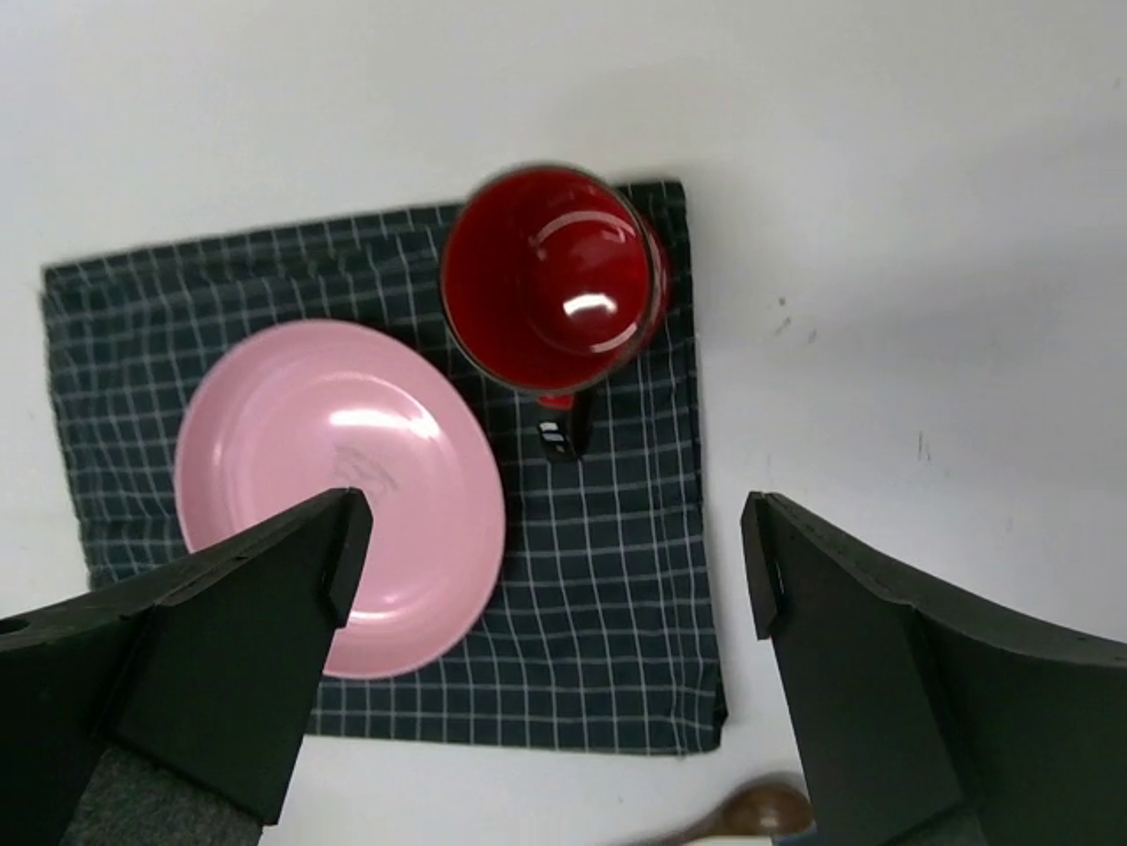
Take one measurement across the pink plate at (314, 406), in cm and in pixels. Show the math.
Real span ≈ 20.0 cm
Opposite edges: (213, 368), (480, 611)
Span in the image = sqrt((480 - 213)^2 + (611 - 368)^2) = 361 px
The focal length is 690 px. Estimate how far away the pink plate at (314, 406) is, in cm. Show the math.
Distance from the camera = focal length * real span / span in the image = 690 * 20.0 / 361 = 38.2 cm
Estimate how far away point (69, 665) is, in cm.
6.7
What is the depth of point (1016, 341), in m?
0.31
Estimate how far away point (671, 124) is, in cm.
32.7
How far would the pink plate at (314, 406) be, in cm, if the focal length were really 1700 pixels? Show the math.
Distance from the camera = focal length * real span / span in the image = 1700 * 20.0 / 361 = 94.2 cm
